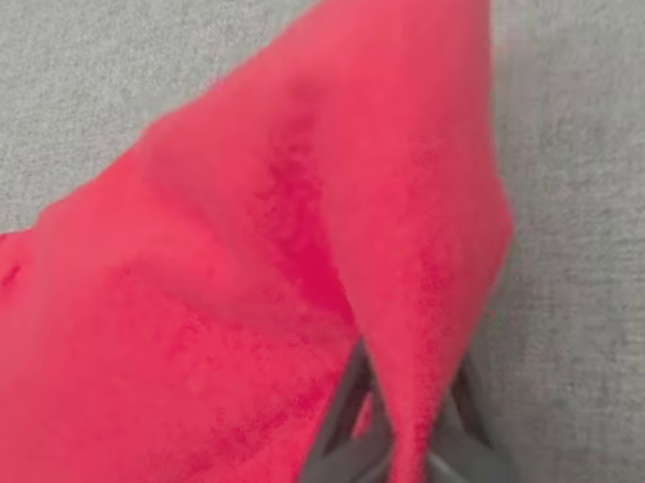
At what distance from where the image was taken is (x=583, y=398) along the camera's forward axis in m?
0.105

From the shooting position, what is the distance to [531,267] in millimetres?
117

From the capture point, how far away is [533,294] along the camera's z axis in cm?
11.6

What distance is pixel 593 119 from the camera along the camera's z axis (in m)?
0.119

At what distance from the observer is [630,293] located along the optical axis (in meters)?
0.106

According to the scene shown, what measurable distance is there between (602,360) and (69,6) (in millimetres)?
230

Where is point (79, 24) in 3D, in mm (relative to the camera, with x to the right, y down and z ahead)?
(-83, -74, 250)

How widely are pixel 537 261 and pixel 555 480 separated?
0.038 meters

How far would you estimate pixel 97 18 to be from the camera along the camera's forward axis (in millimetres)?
244

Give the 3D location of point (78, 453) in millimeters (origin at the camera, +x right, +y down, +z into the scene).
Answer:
(-48, 42, 138)

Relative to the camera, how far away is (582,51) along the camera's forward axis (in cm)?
12.5

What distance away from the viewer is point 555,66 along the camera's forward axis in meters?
0.127

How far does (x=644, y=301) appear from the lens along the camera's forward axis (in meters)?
0.104

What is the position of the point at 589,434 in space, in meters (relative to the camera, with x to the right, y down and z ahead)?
(0.043, 0.031, 0.103)
